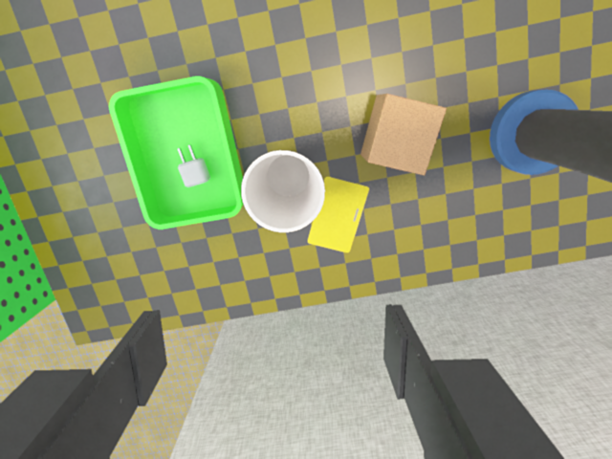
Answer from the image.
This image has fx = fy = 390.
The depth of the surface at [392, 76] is 41.8 cm.
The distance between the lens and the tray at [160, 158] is 44.5 cm.
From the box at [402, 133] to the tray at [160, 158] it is 27.1 cm.
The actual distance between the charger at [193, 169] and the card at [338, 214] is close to 17.6 cm.
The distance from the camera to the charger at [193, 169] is 42.9 cm.
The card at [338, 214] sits 46.6 cm from the camera.
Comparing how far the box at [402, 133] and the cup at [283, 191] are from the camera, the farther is the cup.
